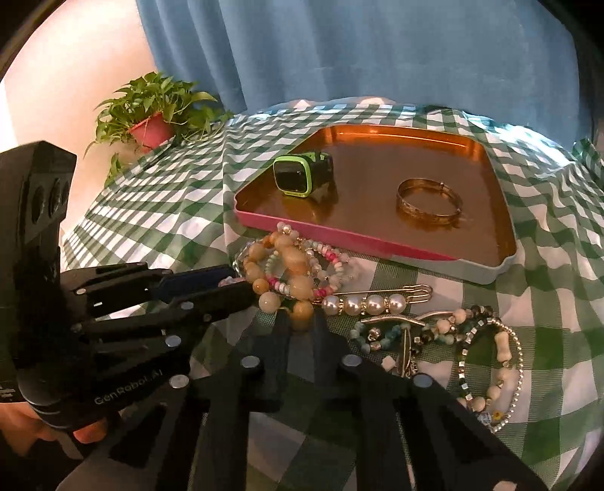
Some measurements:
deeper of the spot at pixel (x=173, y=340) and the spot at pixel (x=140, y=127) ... spot at pixel (x=140, y=127)
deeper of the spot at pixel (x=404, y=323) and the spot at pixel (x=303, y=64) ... spot at pixel (x=303, y=64)
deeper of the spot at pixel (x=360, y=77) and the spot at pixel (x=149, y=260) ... spot at pixel (x=360, y=77)
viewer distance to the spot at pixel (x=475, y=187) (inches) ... 7.3
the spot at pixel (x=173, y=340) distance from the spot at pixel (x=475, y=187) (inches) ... 11.1
